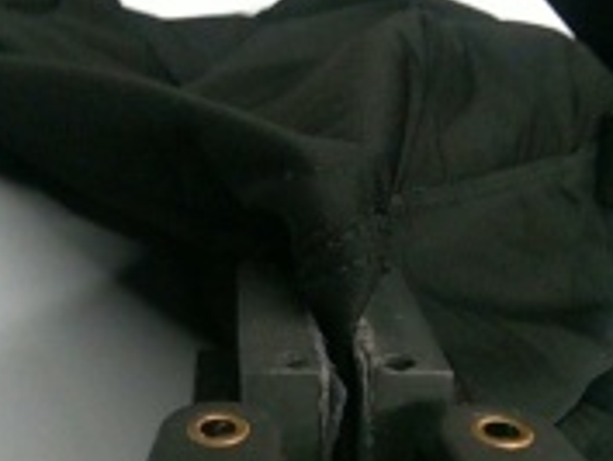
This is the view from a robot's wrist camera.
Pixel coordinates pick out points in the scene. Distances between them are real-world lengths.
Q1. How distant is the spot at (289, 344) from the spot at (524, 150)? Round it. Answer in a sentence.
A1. The actual distance between the spot at (524, 150) and the spot at (289, 344) is close to 4 inches.

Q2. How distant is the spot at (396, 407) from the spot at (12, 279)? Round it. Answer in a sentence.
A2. The actual distance between the spot at (12, 279) and the spot at (396, 407) is close to 3 inches.

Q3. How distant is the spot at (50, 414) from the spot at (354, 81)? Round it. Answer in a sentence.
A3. The actual distance between the spot at (354, 81) and the spot at (50, 414) is close to 3 inches.

